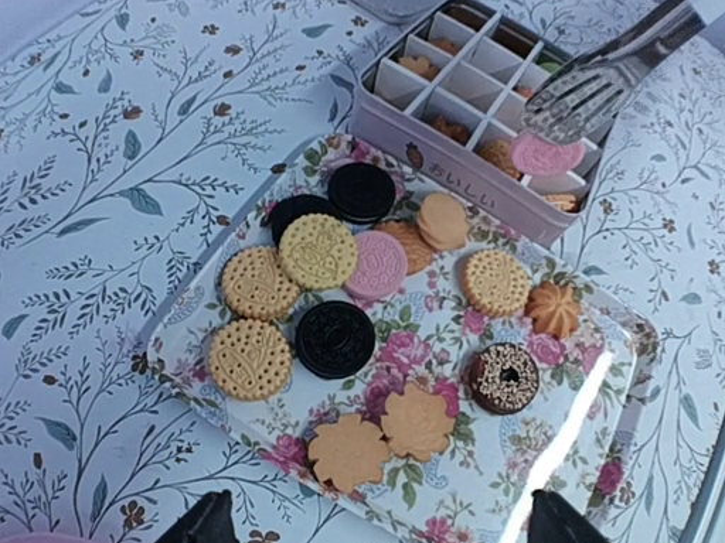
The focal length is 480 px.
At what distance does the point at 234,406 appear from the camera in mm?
262

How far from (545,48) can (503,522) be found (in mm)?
382

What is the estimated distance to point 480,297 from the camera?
0.30 metres

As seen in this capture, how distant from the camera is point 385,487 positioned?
0.26 metres

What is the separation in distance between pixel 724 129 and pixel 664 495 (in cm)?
46.5

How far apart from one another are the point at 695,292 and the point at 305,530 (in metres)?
0.37

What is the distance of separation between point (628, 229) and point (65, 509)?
1.508 ft

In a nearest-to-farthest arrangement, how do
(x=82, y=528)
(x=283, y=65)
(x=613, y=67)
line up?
(x=613, y=67) → (x=82, y=528) → (x=283, y=65)

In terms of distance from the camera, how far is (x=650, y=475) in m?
0.28

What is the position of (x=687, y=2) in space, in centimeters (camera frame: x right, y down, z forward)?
(14.4, -12.2, 15.9)

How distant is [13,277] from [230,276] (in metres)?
0.16

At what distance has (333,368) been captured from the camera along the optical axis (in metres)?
0.27

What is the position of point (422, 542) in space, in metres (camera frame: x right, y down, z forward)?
(0.032, 0.147, 0.232)

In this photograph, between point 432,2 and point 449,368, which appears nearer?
point 449,368

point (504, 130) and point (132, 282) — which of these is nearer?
point (132, 282)

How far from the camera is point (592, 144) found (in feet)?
1.07

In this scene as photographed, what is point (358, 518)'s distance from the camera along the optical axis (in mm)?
248

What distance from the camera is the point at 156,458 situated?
245mm

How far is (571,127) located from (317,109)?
0.667 feet

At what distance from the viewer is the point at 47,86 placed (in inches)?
13.47

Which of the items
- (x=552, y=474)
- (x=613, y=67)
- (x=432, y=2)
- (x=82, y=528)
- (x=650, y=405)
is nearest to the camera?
(x=613, y=67)

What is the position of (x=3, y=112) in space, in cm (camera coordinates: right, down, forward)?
(-31.3, -13.8, 32.5)

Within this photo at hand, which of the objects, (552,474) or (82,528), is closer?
(82,528)
